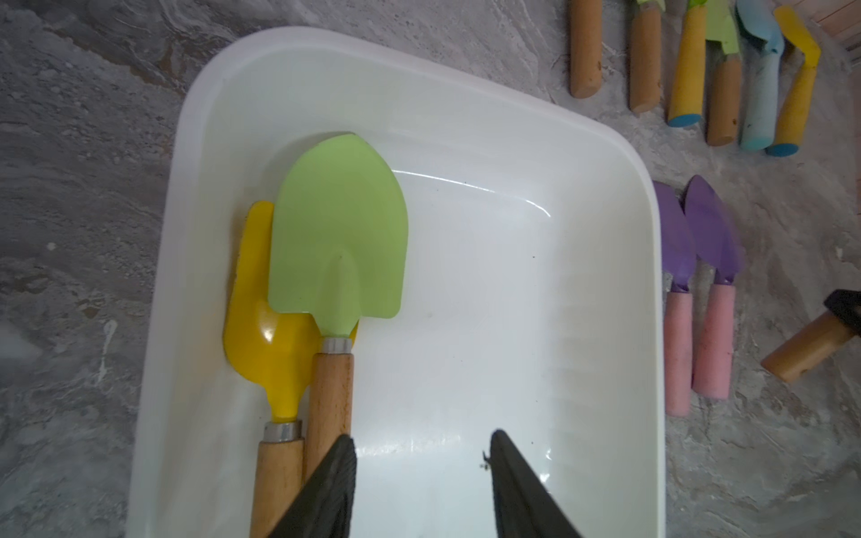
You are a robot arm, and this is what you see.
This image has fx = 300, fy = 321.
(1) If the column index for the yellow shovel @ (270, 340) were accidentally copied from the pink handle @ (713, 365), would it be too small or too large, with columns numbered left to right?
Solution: too large
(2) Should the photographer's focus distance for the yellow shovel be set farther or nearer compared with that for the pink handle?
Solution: nearer
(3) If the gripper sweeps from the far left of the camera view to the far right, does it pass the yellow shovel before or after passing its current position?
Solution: before
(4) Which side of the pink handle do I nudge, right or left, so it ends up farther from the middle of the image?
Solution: left
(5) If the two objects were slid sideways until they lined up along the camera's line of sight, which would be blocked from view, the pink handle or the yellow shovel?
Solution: the pink handle
